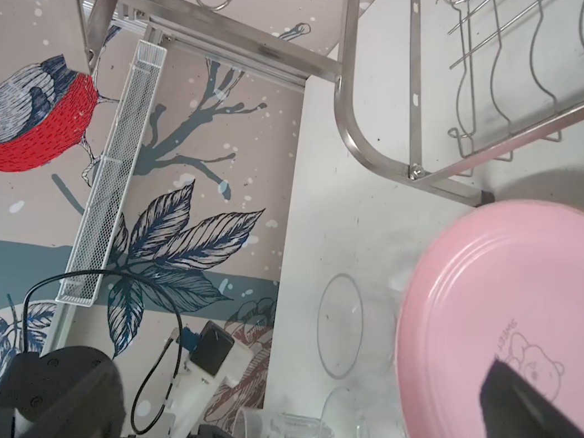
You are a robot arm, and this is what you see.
Operator: Is the pink plate seen at (537, 290) less than 40 cm from the gripper's fingertips?
Robot: Yes.
